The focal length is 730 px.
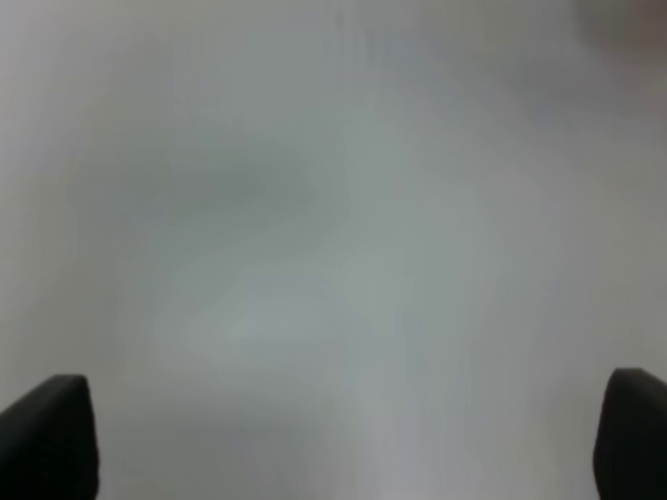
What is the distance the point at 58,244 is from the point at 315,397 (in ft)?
0.487

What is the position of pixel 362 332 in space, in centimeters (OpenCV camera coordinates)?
(1.3, 3.7, 32.7)

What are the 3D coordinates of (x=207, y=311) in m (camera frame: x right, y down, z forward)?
(-0.058, 0.028, 0.336)

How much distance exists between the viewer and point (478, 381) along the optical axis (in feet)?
1.031

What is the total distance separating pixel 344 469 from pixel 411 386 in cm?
4.5

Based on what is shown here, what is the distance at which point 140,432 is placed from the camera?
31.2cm

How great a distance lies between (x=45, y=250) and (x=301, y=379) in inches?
5.62

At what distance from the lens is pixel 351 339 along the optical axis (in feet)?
1.069

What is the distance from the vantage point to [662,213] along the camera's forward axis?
0.348m

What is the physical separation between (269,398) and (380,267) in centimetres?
7.8

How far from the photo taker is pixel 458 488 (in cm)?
29.5

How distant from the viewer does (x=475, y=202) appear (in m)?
0.358

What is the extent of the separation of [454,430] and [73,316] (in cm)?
17.9

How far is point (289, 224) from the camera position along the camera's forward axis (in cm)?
35.6

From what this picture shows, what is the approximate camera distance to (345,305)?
33.3cm

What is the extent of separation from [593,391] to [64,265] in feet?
0.809

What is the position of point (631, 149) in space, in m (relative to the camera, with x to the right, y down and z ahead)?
(0.149, -0.050, 0.370)

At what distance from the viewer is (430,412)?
30.9 cm
